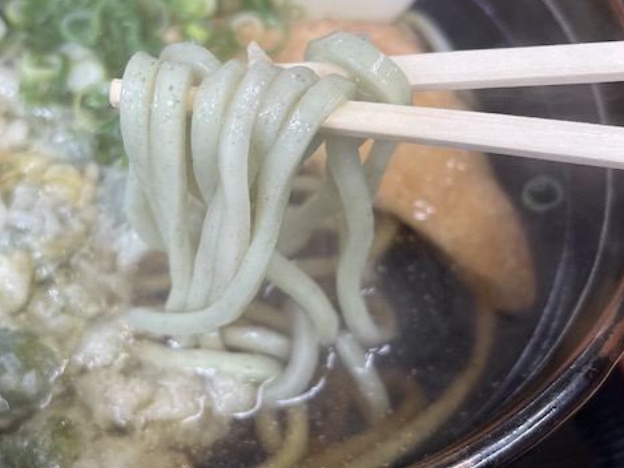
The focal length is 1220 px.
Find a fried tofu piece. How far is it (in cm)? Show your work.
Position in the image: (446, 188)
Opposite edges: (329, 20), (526, 307)
Apparent size = √((526 - 329)² + (307 - 20)²) = 348 px
Real size ≈ 7.6 cm
Distance from the camera = focal length · real size / apparent size = 1220 · 7.6 / 348 = 26.6 cm
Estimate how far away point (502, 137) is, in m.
0.208
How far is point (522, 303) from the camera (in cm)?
25.5
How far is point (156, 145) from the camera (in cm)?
22.1
